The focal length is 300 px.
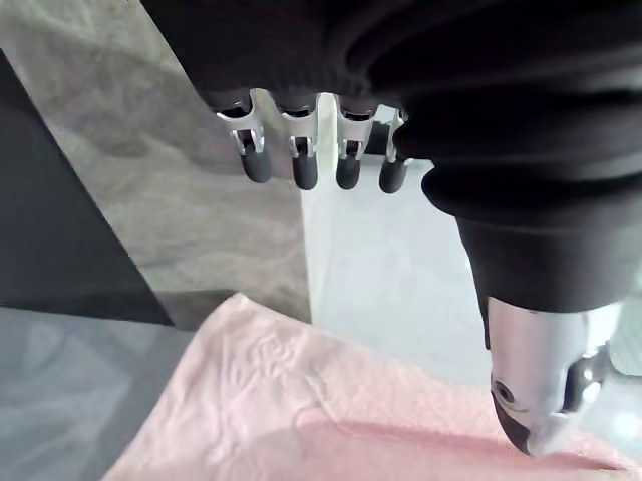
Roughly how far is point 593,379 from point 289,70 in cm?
10.5

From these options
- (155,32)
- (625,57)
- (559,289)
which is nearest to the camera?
(625,57)

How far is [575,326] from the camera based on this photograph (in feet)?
0.22

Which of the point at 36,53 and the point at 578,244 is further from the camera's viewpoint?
the point at 36,53

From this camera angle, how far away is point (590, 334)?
67 mm

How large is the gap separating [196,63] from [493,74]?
0.228 ft

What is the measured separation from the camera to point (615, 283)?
0.197 ft

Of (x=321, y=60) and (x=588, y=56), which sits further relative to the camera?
(x=321, y=60)

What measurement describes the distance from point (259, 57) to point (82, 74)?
0.446ft

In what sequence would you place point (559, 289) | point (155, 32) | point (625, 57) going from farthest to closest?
point (155, 32) > point (559, 289) > point (625, 57)

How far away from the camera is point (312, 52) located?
0.06 m

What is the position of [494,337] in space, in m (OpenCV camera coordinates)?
(0.044, 0.023, 0.082)

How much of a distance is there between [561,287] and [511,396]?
0.04 meters

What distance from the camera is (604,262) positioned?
56 mm

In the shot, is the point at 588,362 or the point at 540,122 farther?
the point at 588,362

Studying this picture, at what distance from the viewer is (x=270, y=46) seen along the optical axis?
66 millimetres

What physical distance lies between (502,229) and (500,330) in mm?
32

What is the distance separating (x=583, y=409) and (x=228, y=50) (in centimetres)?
12.8

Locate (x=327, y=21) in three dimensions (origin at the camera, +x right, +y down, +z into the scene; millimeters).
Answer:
(0, -42, 57)

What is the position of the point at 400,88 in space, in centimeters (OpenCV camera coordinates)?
(1.4, -3.1, 5.9)

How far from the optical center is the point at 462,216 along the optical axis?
2.57 inches

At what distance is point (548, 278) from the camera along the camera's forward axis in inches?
2.42

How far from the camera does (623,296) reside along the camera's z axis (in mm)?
64
